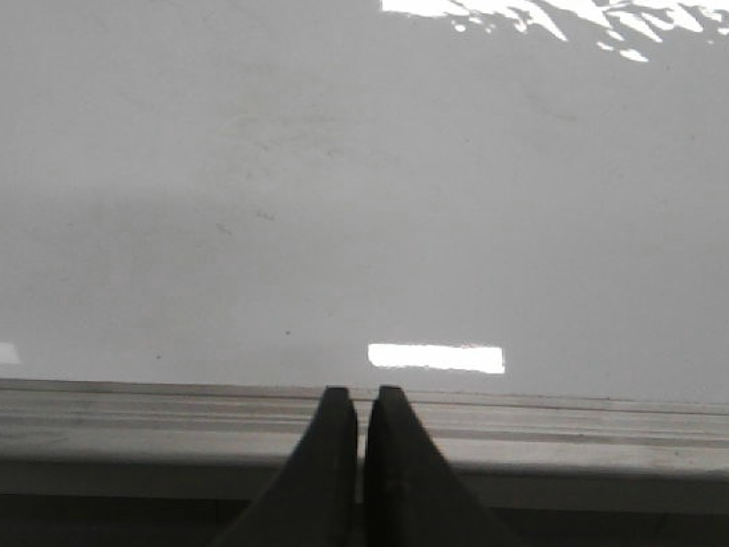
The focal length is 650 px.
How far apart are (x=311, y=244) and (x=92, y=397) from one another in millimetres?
71

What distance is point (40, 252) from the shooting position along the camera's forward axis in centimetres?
17.9

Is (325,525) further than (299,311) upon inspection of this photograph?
No

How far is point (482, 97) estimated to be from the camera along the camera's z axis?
186 millimetres

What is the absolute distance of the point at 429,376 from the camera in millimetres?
183

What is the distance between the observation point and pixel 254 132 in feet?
0.601

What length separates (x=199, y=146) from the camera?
182mm

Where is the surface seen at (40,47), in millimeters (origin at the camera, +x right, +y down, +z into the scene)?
(-90, -63, 181)

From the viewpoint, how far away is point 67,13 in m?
0.182

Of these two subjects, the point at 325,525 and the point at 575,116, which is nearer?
the point at 325,525

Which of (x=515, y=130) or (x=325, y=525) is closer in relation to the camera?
(x=325, y=525)

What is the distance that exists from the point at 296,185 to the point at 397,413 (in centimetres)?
9.7

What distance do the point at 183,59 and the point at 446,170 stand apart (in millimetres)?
80

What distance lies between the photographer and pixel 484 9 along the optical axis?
0.187 metres

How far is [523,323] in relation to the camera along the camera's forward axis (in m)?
0.184

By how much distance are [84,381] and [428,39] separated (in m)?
0.135

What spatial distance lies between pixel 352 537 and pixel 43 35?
169 mm

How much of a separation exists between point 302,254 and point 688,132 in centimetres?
11.5

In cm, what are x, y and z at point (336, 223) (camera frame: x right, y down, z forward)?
(-0.8, -1.4, 18.3)

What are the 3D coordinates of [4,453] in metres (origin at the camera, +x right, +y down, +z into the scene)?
(-0.092, 0.046, 0.171)

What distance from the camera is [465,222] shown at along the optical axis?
0.184 metres
